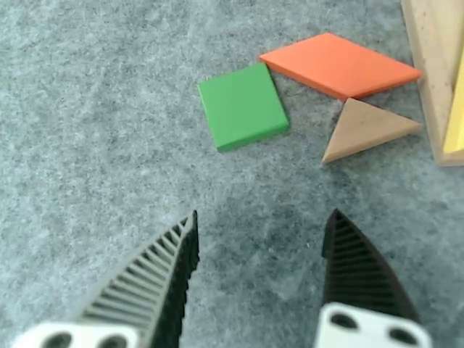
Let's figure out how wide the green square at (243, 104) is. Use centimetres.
3.2
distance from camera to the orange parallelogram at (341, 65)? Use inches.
5.8
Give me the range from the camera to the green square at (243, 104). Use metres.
0.143
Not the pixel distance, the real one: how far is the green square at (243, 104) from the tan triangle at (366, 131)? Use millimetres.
53
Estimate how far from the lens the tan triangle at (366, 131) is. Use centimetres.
13.7
